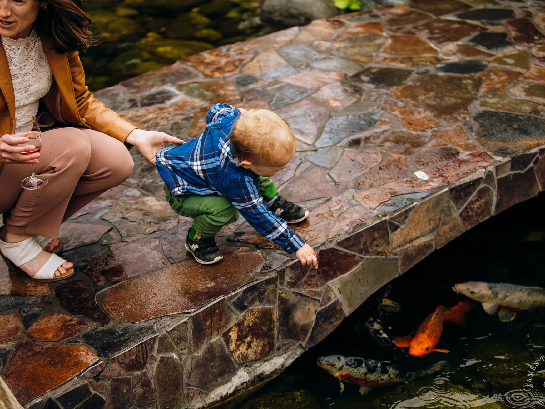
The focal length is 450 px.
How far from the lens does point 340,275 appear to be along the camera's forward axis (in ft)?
10.5

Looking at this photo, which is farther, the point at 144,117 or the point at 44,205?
the point at 144,117

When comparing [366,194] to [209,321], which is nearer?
[209,321]

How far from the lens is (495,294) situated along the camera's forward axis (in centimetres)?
379

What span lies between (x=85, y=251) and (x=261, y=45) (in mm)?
3826

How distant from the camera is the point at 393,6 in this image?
6.72 meters

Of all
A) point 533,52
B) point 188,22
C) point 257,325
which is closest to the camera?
point 257,325

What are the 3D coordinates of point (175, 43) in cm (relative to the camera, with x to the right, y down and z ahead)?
(-155, -258, 719)

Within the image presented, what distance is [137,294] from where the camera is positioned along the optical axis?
2.82 metres

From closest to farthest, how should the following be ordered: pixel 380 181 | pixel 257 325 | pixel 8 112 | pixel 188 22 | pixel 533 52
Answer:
1. pixel 8 112
2. pixel 257 325
3. pixel 380 181
4. pixel 533 52
5. pixel 188 22

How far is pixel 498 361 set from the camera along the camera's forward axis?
347 cm

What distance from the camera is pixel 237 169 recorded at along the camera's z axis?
2.48 m

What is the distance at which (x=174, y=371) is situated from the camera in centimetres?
268

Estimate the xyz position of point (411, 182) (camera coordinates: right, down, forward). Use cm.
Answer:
(110, -18, 354)

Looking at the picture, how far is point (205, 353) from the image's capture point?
9.14ft

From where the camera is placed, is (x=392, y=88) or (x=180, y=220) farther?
(x=392, y=88)

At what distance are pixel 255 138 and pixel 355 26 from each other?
4658 millimetres

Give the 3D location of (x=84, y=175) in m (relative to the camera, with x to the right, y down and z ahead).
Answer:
(-1.18, -0.18, 2.81)

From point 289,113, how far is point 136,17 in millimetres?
5085

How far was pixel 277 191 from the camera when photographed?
3.35 metres

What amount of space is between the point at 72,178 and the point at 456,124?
3305 mm

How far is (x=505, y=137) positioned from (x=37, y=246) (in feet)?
12.5

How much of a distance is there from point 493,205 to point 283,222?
7.12ft
